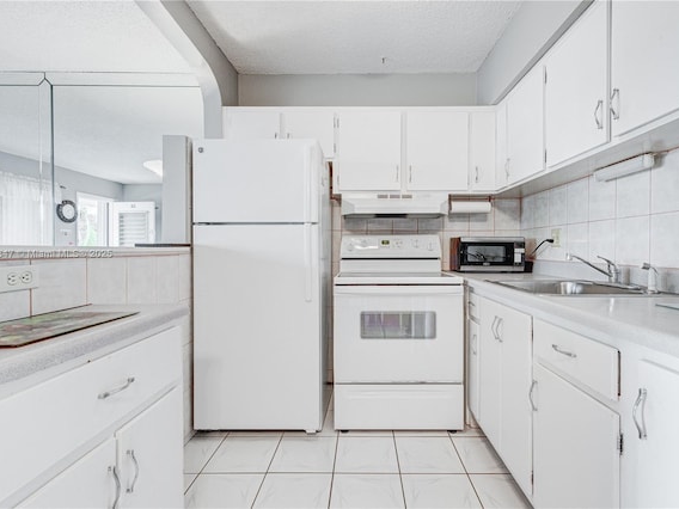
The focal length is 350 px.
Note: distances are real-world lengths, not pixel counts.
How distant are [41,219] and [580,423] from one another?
466 cm

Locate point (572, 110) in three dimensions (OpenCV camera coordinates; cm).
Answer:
(104, -65, 155)

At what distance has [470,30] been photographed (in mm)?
2244

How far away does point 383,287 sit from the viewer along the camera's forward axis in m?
2.05

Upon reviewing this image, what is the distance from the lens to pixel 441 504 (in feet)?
4.89

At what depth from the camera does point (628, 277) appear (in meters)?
1.62

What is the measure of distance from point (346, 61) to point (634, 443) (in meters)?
2.69

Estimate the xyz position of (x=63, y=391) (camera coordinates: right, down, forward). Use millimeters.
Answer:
(-529, 263, 669)

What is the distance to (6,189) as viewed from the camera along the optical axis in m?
3.37

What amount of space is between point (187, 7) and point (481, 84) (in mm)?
2095

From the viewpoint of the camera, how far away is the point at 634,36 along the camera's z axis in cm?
117

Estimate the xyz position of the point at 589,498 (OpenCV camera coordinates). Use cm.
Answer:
(71, 69, 97)

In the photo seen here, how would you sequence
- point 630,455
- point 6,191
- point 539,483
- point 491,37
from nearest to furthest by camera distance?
point 630,455, point 539,483, point 491,37, point 6,191

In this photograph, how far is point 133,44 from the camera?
250 centimetres

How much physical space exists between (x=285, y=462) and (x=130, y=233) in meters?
6.42

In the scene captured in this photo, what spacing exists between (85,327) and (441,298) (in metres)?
1.72

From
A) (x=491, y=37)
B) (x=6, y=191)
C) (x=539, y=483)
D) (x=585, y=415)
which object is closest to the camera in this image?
(x=585, y=415)

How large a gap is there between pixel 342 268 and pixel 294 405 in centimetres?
109

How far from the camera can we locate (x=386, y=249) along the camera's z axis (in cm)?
272

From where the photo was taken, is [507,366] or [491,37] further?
[491,37]

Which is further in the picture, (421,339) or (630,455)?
(421,339)

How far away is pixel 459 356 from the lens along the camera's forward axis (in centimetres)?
205

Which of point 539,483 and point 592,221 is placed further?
point 592,221
